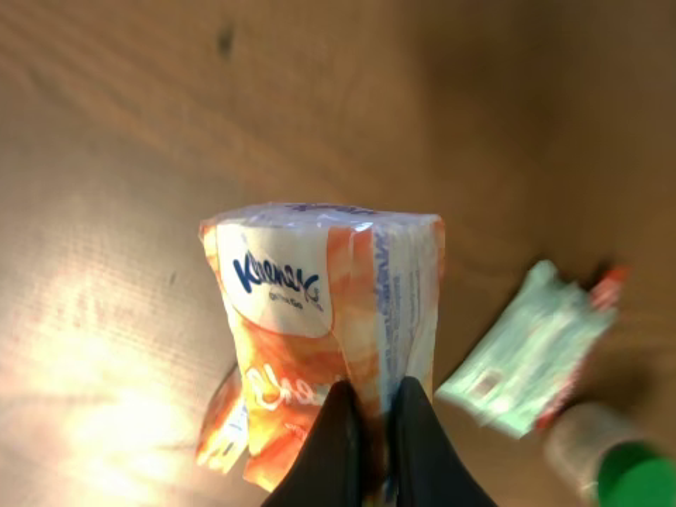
[request] camera to the spot at (57, 217) distance pls
a: 31.0 centimetres
b: 53.2 centimetres
c: 91.5 centimetres
d: 157.3 centimetres
[reply] a
[request] The spot at (593, 195) and the spot at (500, 210): distance?
a: 8.3 centimetres
b: 22.9 centimetres
c: 13.8 centimetres
[reply] a
[request] If you stretched a string from the spot at (359, 65) straight to the spot at (57, 217), how long would it be?
a: 52.6 centimetres
b: 22.5 centimetres
c: 80.3 centimetres
d: 34.4 centimetres
[reply] b
[request] how far away is the spot at (359, 65) from the camera in this shot
a: 31.5 centimetres
b: 50.9 centimetres
[reply] a
[request] what is distance of the spot at (127, 354) to the camera
a: 50.1 centimetres
b: 33.5 centimetres
c: 112.1 centimetres
d: 74.9 centimetres
[reply] b
[request] Find the real distance, not the image one, between the spot at (321, 96) and the spot at (357, 338).
a: 16.7 centimetres
b: 26.5 centimetres
c: 10.5 centimetres
d: 42.1 centimetres
[reply] b
[request] the depth at the spot at (321, 96)?
a: 44.6 centimetres
b: 15.9 centimetres
c: 22.4 centimetres
d: 31.6 centimetres
[reply] d
